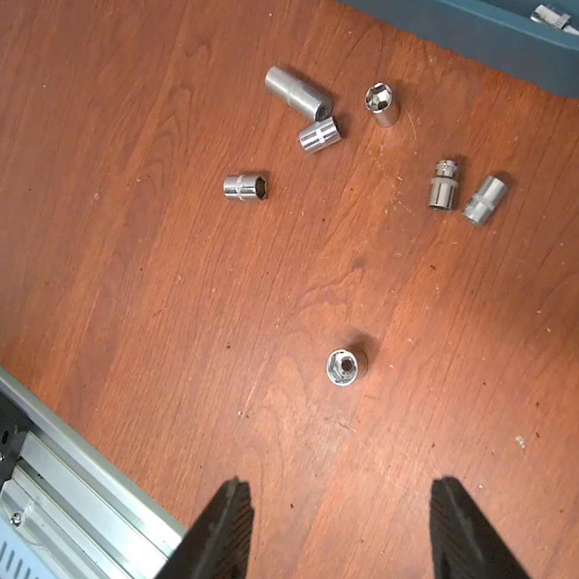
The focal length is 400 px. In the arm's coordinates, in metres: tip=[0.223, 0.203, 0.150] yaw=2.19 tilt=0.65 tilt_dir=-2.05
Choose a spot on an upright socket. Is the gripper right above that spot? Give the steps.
Upright socket: pixel (346, 367)
Spot straight below the gripper: (430, 401)
Gap right in the picture ≈ -0.049 m
Gap up in the picture ≈ 0.016 m
Picture right, in the arm's axes = (cos(yaw), sin(yaw)) = (cos(2.19), sin(2.19)) = (-0.580, 0.814)
Picture up, in the arm's axes = (-sin(yaw), cos(yaw)) = (-0.814, -0.580)
Move = gap right · picture right + gap up · picture up = -0.049 · (-0.580, 0.814) + 0.016 · (-0.814, -0.580) = (0.015, -0.049) m
Goal = tip + move = (0.223, 0.203) + (0.015, -0.049) = (0.238, 0.154) m
Distance to move = √(0.015² + (-0.049)²) = 0.051 m
Lined up (within 0.02 m)? 0.051 ≥ 0.02, so no
